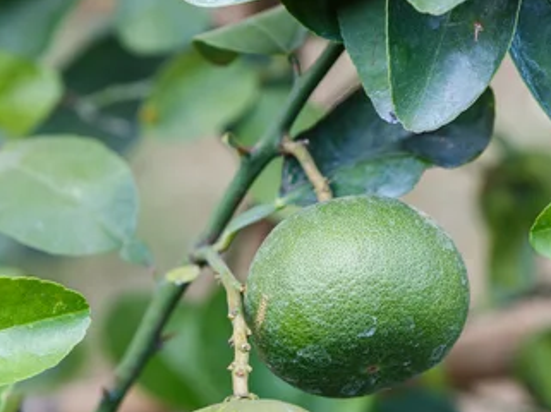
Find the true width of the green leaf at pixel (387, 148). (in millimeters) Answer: 26
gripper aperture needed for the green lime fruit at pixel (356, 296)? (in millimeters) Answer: 47
